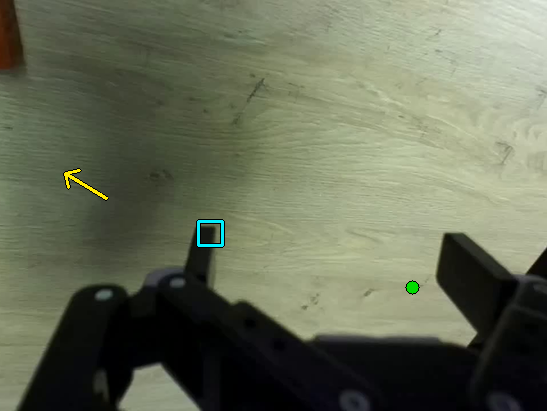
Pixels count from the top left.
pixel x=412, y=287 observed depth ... 534 millimetres.
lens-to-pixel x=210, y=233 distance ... 146 millimetres.
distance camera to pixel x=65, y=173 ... 313 millimetres.
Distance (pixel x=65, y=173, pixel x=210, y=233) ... 220 millimetres.
